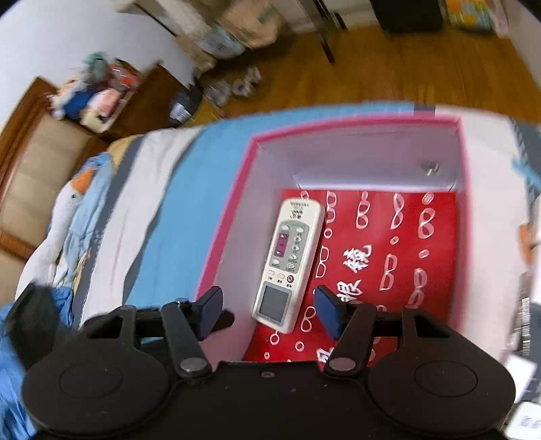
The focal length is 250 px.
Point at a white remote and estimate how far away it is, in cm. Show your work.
Location: (296, 237)
Edge pixels: (271, 327), (305, 199)
Size in the image = √((305 - 271)² + (327 - 199)²) = 132 px
Physical size ≈ 14.4 cm
Depth = focal length × physical size / size in the image = 250 × 14.4 / 132 = 27.3 cm
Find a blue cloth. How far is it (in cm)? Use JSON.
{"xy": [83, 223], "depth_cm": 76.5}
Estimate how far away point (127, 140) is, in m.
0.873
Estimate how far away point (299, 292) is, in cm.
25.1
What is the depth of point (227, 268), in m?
0.255
